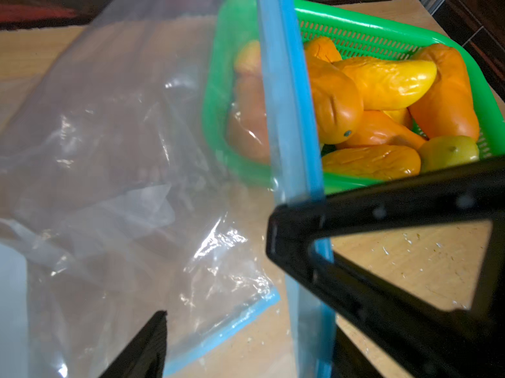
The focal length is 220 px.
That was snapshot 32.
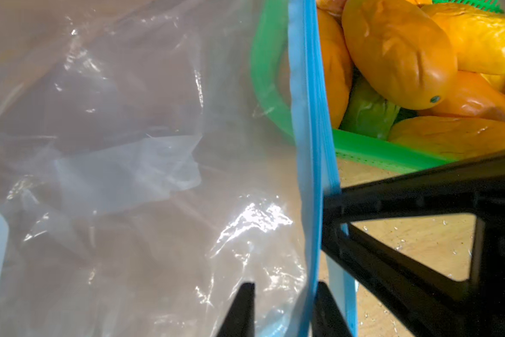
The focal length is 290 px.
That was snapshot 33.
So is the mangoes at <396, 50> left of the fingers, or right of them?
I'm going with right.
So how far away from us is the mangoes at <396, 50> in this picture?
Close to 23.0 cm.
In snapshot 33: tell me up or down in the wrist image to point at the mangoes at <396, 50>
The gripper should go up.
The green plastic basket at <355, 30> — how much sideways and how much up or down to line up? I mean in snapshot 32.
You'd go 17.5 cm right and 14.8 cm up.
